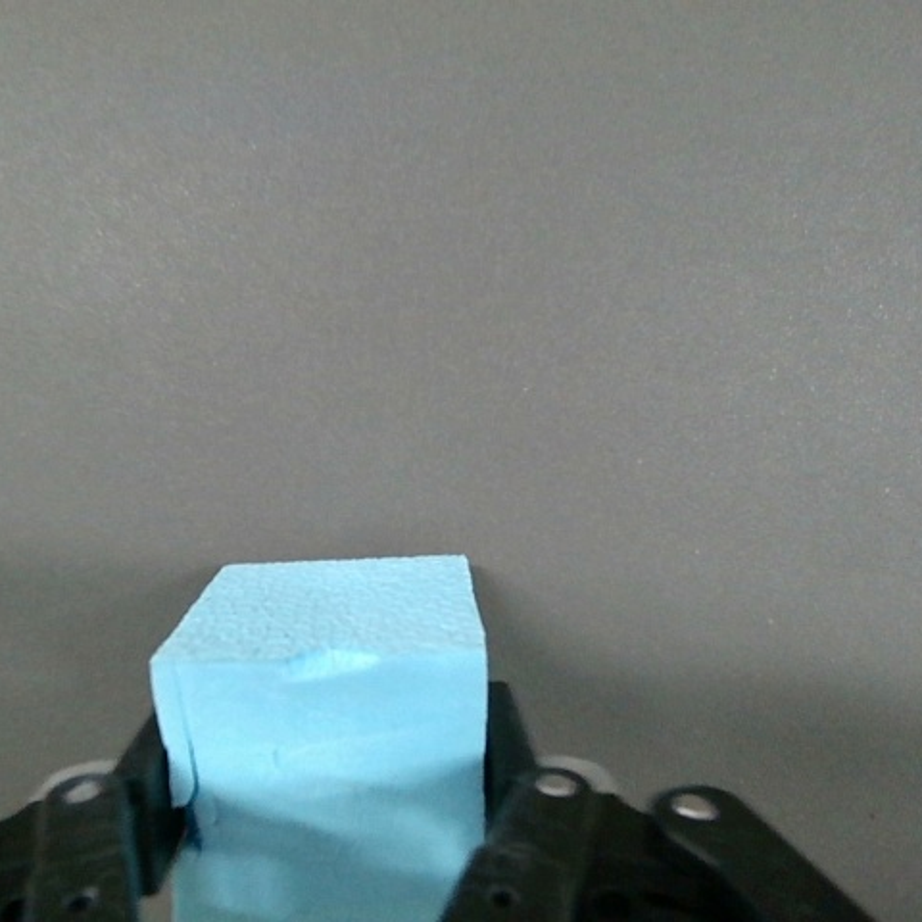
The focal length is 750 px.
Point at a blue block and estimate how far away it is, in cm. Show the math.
Position in the image: (319, 690)
Edges: (164, 739), (483, 739)
Span in the image = 483 - 164 = 319 px
True span ≈ 5.7 cm
Distance from the camera = focal length × true span / span in the image = 750 × 5.7 / 319 = 13.4 cm
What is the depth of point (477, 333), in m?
0.185
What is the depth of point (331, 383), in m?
0.186
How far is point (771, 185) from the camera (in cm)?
18.4
